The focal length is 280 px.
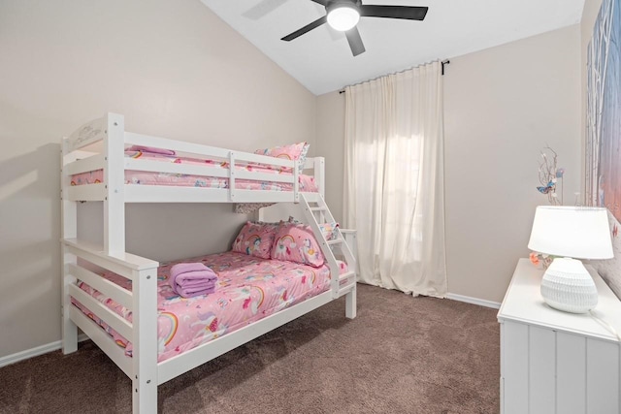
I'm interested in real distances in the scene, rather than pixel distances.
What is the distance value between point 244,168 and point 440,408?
191cm

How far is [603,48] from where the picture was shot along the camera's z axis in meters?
1.62

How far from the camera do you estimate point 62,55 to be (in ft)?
6.68

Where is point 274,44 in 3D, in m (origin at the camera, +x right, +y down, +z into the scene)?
(-0.42, -1.90, 3.31)

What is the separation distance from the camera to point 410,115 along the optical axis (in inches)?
131

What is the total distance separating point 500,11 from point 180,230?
137 inches

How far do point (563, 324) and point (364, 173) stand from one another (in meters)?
2.82

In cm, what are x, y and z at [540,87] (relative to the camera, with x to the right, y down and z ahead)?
(213, -110, 263)

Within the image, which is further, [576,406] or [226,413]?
[226,413]

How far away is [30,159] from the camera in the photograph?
6.38 ft

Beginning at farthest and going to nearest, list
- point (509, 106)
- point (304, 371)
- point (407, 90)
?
point (407, 90) > point (509, 106) > point (304, 371)

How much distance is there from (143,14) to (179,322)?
2.56 m

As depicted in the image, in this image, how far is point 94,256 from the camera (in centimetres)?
164

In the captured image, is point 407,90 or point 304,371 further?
point 407,90

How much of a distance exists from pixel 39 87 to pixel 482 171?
3810 millimetres

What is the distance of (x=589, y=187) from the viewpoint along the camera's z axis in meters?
2.05

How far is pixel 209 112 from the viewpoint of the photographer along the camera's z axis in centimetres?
292

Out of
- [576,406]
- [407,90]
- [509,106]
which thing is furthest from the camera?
[407,90]

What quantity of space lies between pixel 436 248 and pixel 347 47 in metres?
2.47

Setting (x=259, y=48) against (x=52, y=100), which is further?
(x=259, y=48)

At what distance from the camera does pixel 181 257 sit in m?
2.78

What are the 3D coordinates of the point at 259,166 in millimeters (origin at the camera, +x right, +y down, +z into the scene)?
(-407, -326, 2275)

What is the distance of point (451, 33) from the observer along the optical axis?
2770mm
